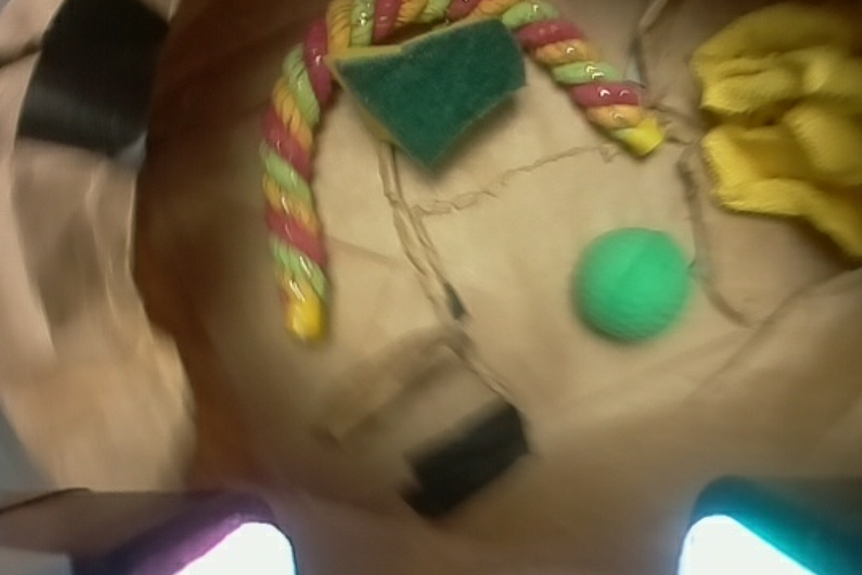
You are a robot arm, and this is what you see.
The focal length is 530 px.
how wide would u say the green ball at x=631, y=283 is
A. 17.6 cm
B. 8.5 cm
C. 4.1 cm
C
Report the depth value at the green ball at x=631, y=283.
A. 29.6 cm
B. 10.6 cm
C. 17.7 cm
C
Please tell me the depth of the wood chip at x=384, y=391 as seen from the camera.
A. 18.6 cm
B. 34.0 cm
A
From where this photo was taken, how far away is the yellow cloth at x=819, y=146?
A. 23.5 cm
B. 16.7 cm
B
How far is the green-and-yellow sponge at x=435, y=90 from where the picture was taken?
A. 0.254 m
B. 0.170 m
B
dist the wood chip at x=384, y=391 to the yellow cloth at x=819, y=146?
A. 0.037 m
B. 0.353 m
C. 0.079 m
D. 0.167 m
D
